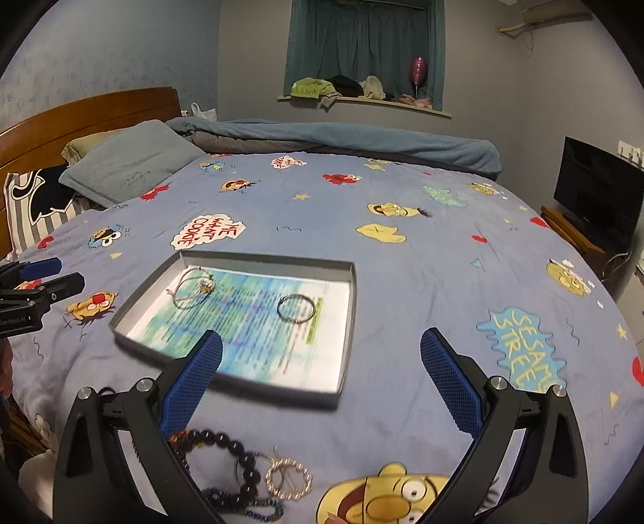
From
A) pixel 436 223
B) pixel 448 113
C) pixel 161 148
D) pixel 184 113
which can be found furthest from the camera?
pixel 448 113

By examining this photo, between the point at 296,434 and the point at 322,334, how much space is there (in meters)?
0.122

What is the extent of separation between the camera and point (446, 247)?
43.3 centimetres

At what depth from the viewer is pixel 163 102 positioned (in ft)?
3.989

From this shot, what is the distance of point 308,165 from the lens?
939 millimetres

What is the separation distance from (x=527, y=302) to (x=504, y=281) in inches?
2.47

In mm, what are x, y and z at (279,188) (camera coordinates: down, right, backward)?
(-223, -119, -708)

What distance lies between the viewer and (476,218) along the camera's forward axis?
556 mm

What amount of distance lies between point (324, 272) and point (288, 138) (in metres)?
0.996

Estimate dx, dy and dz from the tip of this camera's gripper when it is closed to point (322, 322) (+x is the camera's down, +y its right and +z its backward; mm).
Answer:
(34, 3, -163)

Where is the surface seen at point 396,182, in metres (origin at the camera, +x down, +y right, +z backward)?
(-0.273, 0.261, -0.778)

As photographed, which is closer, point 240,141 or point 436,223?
point 436,223

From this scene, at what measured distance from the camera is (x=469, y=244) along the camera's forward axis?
1.454ft

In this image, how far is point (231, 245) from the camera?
0.447 m

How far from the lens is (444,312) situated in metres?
0.295

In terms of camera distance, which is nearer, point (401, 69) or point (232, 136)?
point (232, 136)

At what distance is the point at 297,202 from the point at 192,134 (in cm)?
102.5

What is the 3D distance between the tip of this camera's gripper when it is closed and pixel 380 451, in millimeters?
137

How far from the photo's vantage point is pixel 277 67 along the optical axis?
1765 mm

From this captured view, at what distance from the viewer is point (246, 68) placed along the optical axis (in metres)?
1.777

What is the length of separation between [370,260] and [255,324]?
0.699ft

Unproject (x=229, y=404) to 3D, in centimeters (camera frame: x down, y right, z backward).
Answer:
(13.6, -8.6, -20.0)

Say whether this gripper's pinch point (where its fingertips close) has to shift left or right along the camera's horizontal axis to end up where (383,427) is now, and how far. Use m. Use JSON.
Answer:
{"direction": "right", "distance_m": 0.056}

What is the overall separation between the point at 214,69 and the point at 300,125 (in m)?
1.661

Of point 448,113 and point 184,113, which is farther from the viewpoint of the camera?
point 448,113

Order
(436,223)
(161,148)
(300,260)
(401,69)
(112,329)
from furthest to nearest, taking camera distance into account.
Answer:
(401,69) > (161,148) > (436,223) > (300,260) > (112,329)

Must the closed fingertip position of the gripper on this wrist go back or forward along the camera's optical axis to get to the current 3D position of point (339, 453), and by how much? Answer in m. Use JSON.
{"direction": "forward", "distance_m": 0.034}
